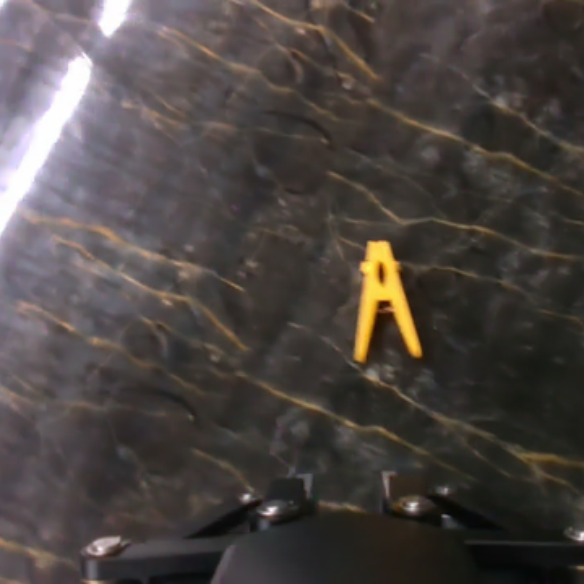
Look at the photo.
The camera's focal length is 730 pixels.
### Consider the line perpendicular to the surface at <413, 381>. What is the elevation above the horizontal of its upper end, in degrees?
90°

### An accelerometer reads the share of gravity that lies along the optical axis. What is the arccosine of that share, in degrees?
4°

